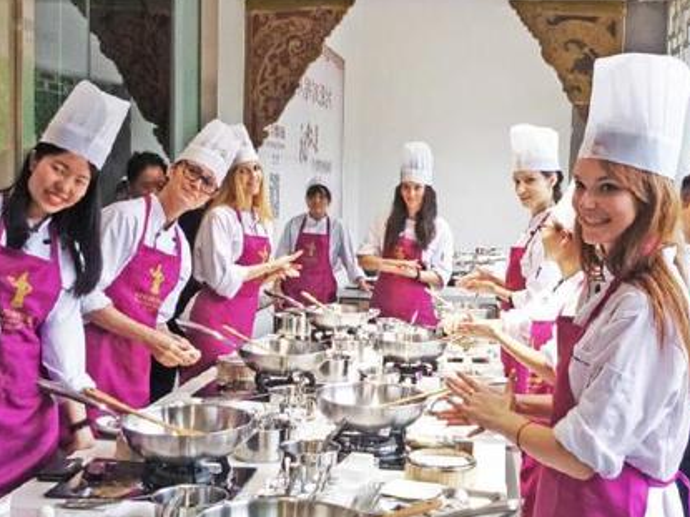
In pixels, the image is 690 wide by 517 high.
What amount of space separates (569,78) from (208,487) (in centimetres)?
428

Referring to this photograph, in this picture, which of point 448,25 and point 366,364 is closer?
point 366,364

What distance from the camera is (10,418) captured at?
237 cm

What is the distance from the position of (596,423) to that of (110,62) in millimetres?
3735

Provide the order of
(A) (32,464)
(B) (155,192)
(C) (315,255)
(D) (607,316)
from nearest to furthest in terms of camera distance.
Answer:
(D) (607,316) < (A) (32,464) < (B) (155,192) < (C) (315,255)

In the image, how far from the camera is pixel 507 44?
1050 centimetres

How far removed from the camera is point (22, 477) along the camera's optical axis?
2.37 metres

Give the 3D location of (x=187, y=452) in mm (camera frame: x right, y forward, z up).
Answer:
(-324, 1946, -399)

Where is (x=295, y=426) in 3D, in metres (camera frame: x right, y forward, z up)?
(-0.13, 2.49, -0.44)

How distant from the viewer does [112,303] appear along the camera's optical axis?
321 cm

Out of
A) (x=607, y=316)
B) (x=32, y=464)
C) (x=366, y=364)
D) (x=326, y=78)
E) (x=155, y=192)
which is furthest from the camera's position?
(x=326, y=78)

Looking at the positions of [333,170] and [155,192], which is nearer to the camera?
[155,192]

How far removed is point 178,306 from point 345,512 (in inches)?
131

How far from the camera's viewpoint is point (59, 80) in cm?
400

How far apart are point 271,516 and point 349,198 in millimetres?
9385

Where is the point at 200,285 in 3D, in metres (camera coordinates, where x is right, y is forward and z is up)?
(-0.68, 4.48, -0.13)

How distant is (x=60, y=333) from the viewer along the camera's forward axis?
2.58m

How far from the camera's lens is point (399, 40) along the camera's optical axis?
10692mm

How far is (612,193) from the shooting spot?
68.1 inches

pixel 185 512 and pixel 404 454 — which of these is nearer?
pixel 185 512

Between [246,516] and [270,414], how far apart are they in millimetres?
963

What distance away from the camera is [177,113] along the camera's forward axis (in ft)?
17.9

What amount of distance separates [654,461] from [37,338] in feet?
5.28
